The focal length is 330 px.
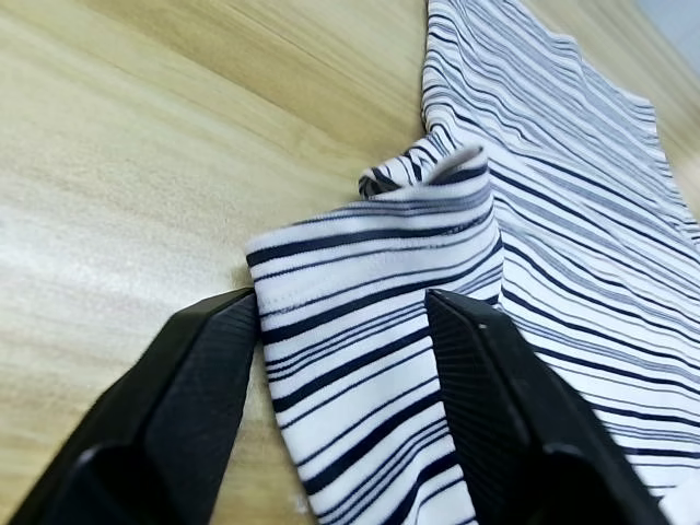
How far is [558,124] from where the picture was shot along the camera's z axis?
9.10 inches

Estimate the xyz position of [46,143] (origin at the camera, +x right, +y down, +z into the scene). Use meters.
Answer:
(-0.081, -0.036, 0.086)

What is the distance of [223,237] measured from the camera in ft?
0.32

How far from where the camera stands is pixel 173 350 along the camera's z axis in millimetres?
63

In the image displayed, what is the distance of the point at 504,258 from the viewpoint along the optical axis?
152mm

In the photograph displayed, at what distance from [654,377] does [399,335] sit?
0.558 feet

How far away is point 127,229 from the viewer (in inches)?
3.51

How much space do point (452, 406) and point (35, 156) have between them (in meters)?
0.12

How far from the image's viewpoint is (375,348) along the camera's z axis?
105mm

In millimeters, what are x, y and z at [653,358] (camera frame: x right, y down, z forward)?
(171, 44, 187)

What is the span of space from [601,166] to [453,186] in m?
0.18

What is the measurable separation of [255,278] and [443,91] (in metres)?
0.15

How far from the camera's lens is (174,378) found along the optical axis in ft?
0.19

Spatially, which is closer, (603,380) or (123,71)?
(123,71)

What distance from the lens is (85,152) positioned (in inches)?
3.55

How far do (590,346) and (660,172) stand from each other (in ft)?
0.82

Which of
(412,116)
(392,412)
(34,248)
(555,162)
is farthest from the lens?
(555,162)

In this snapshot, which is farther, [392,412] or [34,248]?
[392,412]

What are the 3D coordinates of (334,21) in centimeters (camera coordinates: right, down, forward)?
(-0.9, -12.3, 15.7)

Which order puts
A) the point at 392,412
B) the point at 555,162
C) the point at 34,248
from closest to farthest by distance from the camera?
1. the point at 34,248
2. the point at 392,412
3. the point at 555,162

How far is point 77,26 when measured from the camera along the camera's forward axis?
9.9cm
